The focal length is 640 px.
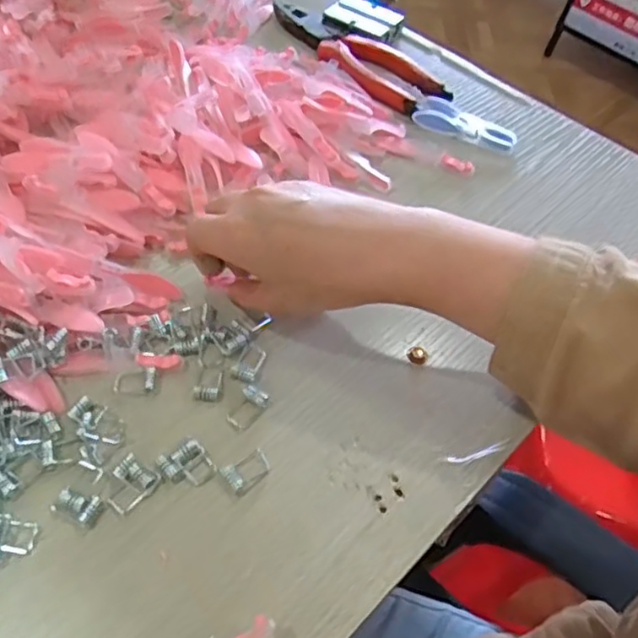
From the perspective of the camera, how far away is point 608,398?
292 mm

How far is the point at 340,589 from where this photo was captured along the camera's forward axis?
29.4cm

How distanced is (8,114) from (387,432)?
333mm

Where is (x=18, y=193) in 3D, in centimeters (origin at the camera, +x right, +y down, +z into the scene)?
(-18.8, -7.8, 40.2)

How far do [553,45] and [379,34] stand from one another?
60.91 inches

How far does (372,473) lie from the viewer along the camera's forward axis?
12.91 inches

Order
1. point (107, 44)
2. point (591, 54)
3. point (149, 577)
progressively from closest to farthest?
point (149, 577), point (107, 44), point (591, 54)

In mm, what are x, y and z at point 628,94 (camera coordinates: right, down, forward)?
(850, -618, 1755)

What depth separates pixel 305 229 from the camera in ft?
1.022

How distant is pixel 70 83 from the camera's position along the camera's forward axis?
47.2 cm

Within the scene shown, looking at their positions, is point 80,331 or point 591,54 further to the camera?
point 591,54

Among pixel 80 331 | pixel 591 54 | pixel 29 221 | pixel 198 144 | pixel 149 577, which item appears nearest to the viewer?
pixel 149 577

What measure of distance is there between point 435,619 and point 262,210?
26.7 centimetres

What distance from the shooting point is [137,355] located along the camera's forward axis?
1.177 ft

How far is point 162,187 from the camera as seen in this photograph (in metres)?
0.431

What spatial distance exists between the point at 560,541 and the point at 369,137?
0.312 metres

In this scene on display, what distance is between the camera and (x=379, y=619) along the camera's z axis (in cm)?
37.2

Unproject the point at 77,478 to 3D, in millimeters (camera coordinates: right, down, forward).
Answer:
(-119, 79, 319)

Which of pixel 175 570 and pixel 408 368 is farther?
pixel 408 368

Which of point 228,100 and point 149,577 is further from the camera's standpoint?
point 228,100

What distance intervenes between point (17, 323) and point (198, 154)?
162 mm

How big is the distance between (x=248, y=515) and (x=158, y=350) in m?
0.108

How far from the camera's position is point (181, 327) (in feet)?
1.220
